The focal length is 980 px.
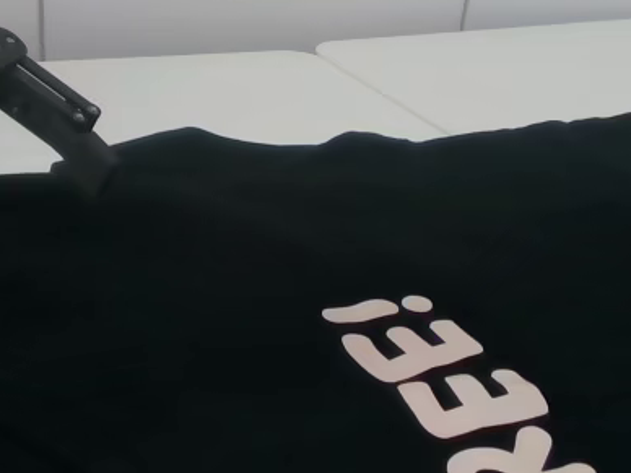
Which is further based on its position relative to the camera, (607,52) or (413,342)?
(607,52)

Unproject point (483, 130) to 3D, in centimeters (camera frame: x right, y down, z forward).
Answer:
(11.5, -7.2, 67.8)

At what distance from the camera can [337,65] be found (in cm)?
80.4

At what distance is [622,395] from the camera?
411 mm

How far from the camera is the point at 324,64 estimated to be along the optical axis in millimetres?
804

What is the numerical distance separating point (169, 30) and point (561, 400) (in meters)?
0.54

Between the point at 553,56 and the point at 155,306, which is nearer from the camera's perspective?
the point at 155,306

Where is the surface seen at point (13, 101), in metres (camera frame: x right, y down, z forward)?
(-0.123, -0.055, 0.395)

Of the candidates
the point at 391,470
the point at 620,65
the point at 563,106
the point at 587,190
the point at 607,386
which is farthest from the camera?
the point at 620,65

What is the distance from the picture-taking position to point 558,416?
39.3 centimetres

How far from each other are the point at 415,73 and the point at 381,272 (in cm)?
35.2

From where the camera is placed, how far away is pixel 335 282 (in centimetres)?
47.2

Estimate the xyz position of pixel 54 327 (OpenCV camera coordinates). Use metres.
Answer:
(-0.110, 0.039, 0.413)

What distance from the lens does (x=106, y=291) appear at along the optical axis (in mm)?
443

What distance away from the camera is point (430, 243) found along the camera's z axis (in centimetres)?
51.9

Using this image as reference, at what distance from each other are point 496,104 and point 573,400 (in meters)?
0.38

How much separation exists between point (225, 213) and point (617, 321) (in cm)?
20.1

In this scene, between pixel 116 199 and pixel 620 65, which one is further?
pixel 620 65

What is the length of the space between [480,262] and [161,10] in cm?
43.6

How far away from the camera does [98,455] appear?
34.2cm

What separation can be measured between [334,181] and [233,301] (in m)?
0.15

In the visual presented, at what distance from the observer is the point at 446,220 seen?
21.47 inches

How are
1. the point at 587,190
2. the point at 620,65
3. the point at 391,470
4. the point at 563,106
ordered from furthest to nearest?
the point at 620,65
the point at 563,106
the point at 587,190
the point at 391,470
